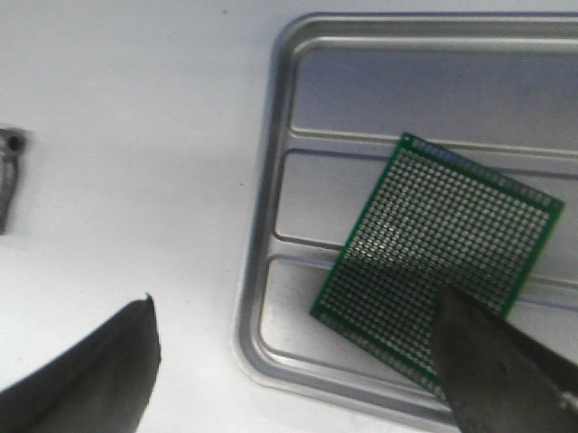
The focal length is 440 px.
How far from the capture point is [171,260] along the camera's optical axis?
0.20 metres

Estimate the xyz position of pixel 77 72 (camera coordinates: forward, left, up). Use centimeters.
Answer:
(22.8, 10.6, 6.8)

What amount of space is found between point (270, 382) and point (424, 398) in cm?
5.8

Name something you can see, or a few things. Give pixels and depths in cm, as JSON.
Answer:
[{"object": "tray", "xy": [272, 189], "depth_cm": 18.7}]

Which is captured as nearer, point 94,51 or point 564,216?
point 564,216

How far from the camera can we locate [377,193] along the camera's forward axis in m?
0.17

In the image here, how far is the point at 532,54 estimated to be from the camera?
0.554 feet

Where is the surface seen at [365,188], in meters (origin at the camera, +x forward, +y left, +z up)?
(0.178, -0.032, 0.007)

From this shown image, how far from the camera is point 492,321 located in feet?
0.31

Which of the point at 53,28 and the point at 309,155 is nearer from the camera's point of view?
the point at 309,155

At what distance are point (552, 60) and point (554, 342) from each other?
102mm

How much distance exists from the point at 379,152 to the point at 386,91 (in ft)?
0.08

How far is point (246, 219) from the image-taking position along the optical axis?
0.631ft

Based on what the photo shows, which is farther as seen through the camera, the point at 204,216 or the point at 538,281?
the point at 204,216

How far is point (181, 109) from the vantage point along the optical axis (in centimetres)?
20.9

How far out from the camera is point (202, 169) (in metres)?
0.20

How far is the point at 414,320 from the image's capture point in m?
0.16
